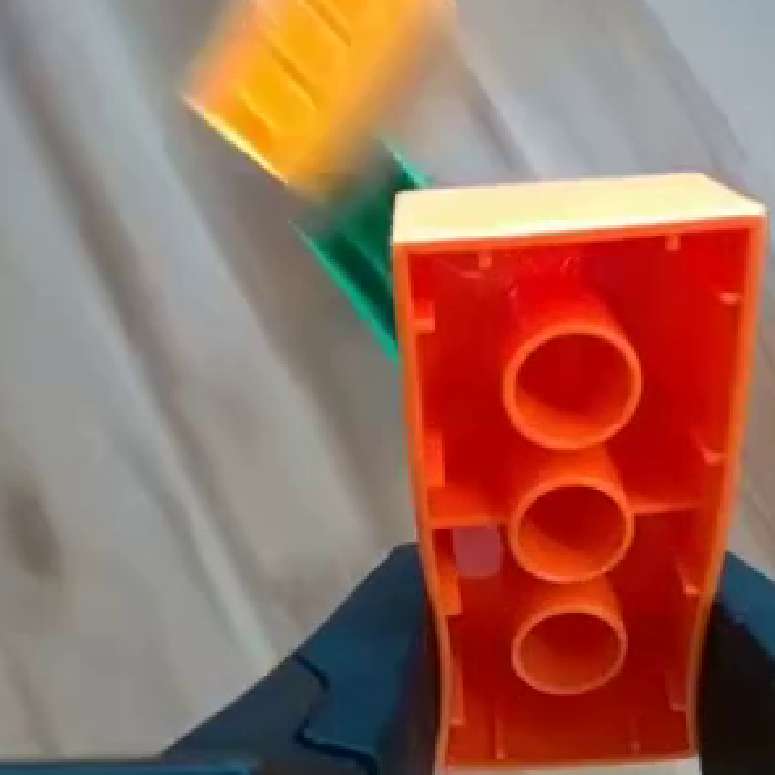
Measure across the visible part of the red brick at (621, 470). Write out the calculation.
True size ~ 3.2 cm
Endpoints: (413, 482), (735, 464)
Size in pixels = sqrt((735 - 413)**2 + (482 - 464)**2) = 323 px
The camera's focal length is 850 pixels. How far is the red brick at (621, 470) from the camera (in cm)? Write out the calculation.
Depth = focal length * true size / size in pixels = 850 * 3.2 / 323 = 8.4 cm
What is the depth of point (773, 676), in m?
0.072
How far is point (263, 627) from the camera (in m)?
0.243
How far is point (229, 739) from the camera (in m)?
0.061
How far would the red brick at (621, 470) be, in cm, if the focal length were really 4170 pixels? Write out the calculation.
Depth = focal length * true size / size in pixels = 4170 * 3.2 / 323 = 41.3 cm
